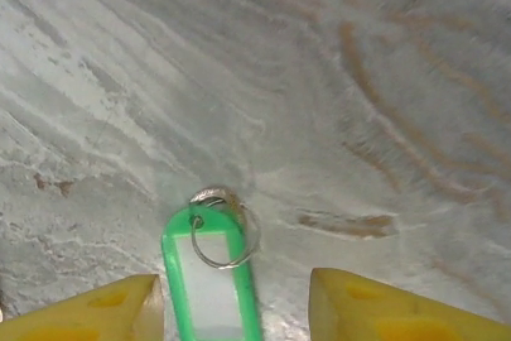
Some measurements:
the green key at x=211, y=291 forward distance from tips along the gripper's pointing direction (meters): 0.03
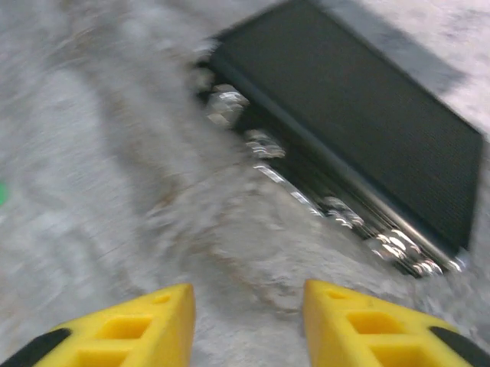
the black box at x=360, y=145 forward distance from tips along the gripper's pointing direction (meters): 0.18
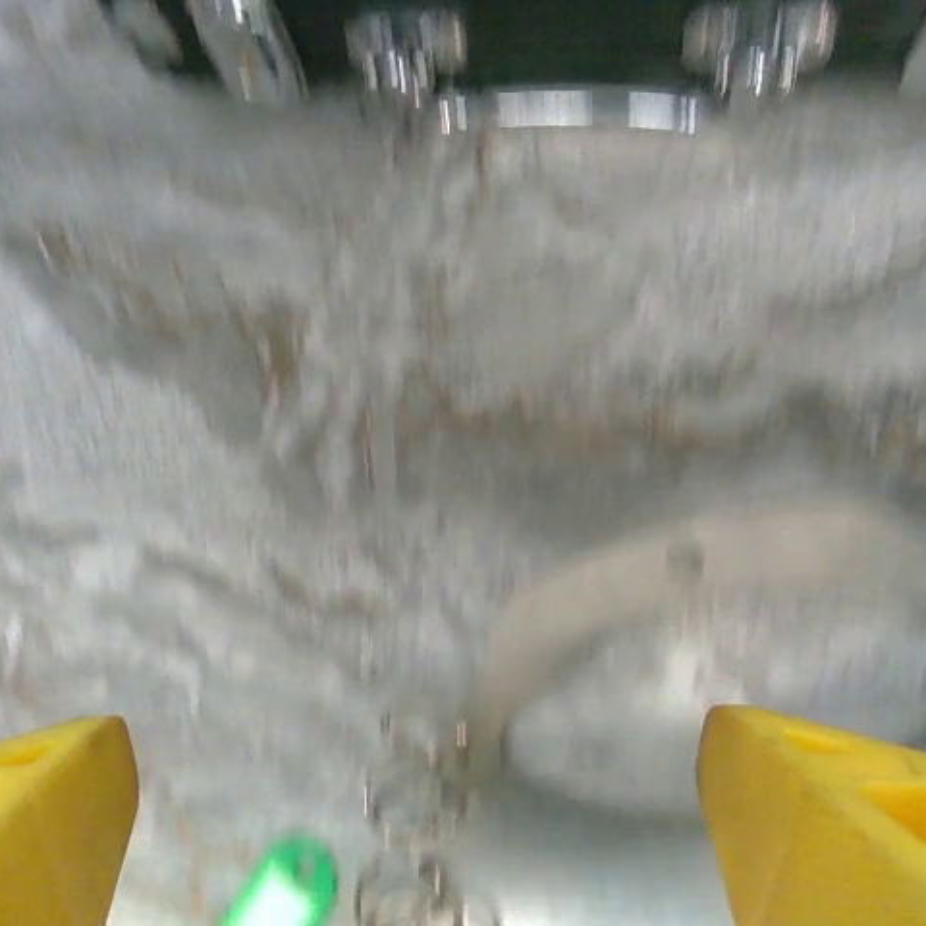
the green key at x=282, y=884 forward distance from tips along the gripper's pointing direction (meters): 0.06
